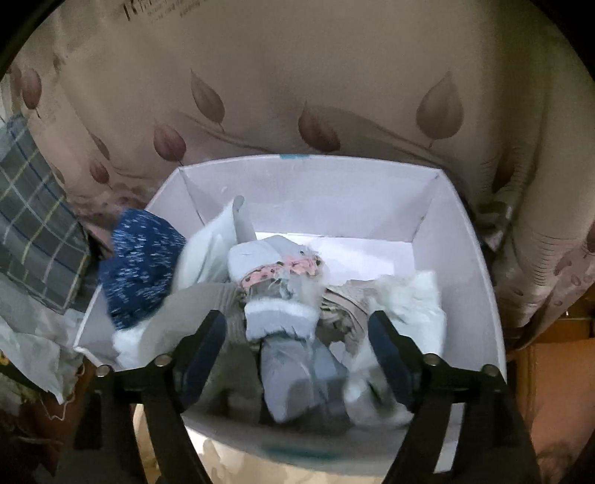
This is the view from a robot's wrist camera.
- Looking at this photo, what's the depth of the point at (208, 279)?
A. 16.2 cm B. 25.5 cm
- A
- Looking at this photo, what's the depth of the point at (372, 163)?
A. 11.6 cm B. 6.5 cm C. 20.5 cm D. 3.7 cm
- C
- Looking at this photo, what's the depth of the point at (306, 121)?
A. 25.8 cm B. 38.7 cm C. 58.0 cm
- A
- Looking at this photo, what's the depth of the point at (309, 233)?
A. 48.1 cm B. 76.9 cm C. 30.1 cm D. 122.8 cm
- C
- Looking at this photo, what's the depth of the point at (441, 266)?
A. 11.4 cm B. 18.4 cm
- B
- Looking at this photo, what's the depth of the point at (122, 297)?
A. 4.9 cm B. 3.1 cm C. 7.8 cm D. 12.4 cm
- D
